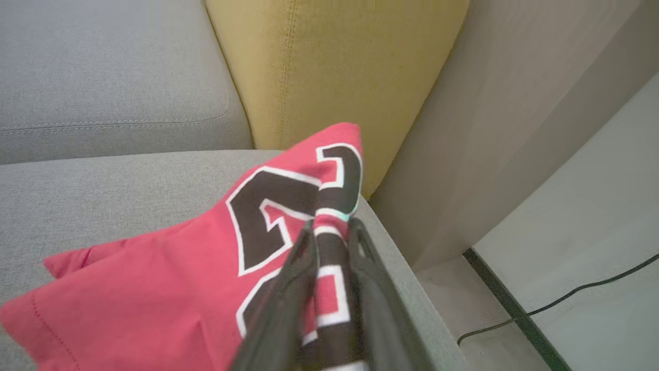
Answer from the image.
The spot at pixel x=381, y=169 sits 590 millimeters from the camera.
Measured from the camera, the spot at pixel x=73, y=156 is 341 millimeters away.
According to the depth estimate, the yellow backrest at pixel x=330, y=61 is 353 millimeters from the camera.
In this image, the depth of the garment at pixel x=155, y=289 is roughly 137 millimeters.
